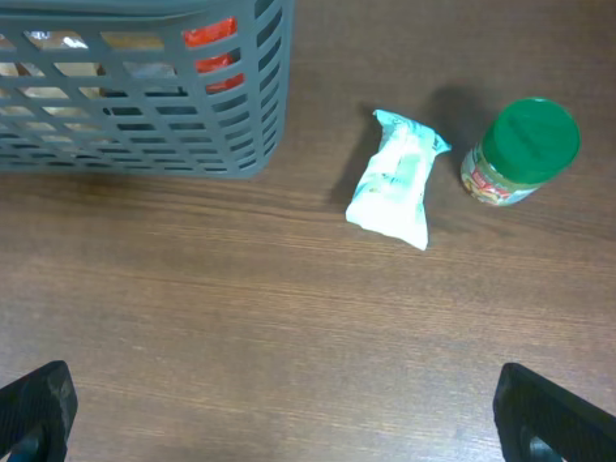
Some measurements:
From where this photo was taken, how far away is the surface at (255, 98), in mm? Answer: 262 mm
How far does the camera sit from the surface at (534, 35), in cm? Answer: 46.6 cm
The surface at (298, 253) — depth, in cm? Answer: 40.1 cm
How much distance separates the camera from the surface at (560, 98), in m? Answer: 0.444 m
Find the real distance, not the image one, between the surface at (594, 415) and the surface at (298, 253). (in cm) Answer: 33.5 cm
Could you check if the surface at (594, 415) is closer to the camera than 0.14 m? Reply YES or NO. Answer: YES
